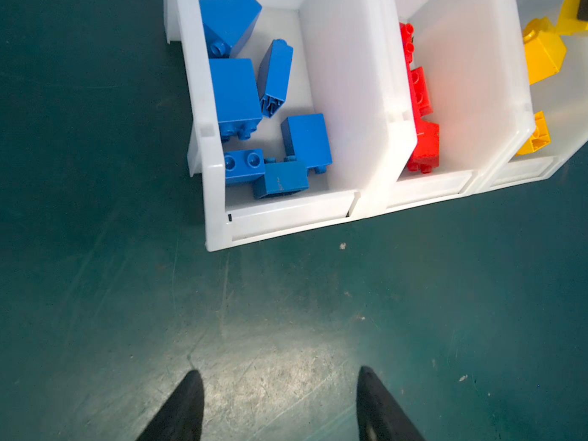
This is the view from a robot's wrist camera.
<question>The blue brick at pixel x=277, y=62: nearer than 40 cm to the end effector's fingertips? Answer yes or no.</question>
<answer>yes</answer>
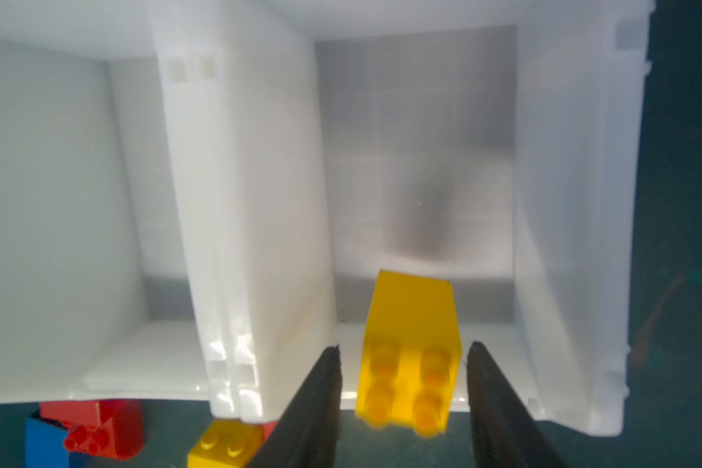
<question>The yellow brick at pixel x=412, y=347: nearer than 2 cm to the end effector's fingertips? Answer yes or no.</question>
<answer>yes</answer>
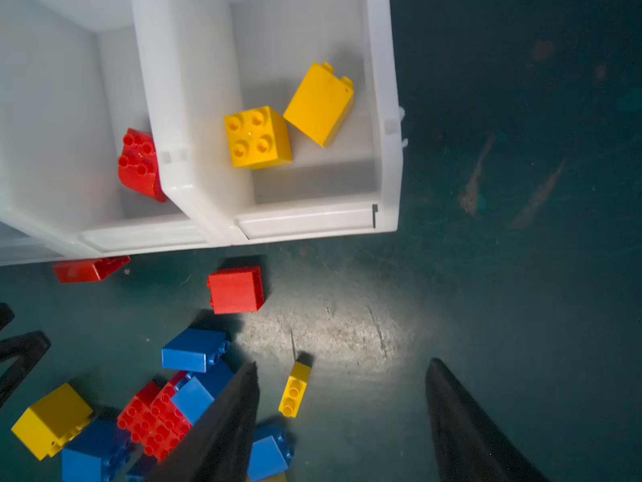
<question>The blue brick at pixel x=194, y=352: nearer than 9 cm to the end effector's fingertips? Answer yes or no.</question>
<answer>no</answer>
